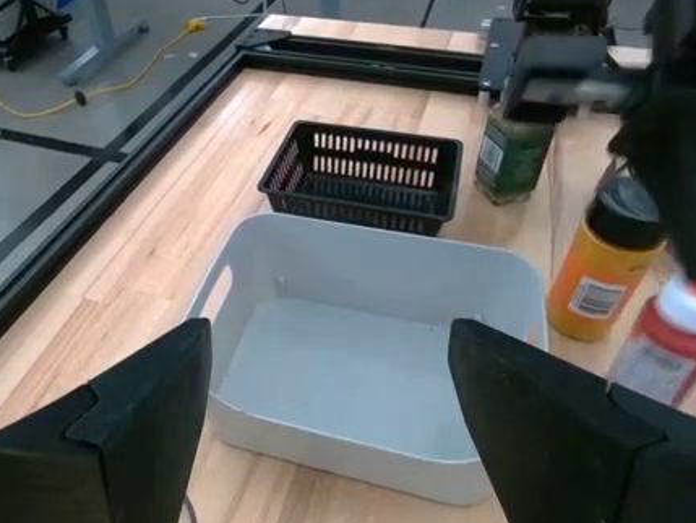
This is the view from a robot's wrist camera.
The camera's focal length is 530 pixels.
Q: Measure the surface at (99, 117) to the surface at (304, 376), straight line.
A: 221.2 cm
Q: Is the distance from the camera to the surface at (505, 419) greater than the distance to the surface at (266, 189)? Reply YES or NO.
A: NO
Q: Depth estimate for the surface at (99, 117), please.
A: 217.1 cm
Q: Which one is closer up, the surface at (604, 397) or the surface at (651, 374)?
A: the surface at (604, 397)
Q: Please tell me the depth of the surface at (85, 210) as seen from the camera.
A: 45.1 cm
